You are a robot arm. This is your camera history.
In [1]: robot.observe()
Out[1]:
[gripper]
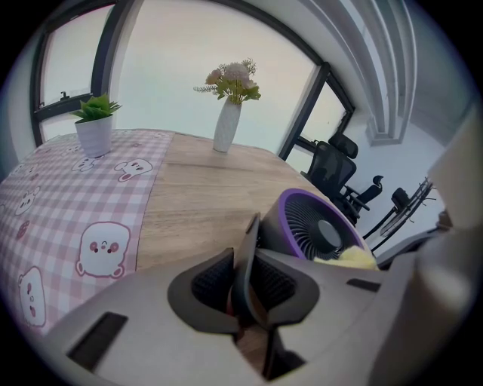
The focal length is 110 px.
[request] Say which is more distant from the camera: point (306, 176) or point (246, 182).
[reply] Point (306, 176)
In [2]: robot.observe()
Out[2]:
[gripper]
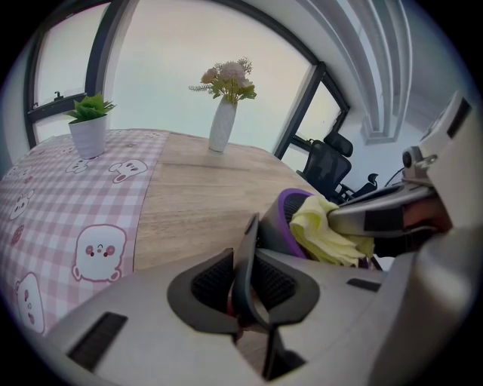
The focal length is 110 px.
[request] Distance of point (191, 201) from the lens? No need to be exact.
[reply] 18 cm
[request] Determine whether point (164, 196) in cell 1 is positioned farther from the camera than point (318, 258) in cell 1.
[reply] Yes
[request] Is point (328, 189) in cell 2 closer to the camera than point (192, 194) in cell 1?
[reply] No
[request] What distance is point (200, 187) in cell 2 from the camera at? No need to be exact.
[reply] 22 cm
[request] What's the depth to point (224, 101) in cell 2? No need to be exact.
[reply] 31 cm
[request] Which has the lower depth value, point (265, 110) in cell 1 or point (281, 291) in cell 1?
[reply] Point (281, 291) in cell 1
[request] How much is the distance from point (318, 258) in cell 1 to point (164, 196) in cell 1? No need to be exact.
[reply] 24 cm
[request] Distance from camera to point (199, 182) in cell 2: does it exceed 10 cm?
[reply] Yes
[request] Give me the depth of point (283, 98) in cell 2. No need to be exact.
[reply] 87 cm
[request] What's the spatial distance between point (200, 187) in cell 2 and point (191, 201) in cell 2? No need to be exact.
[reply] 4 cm
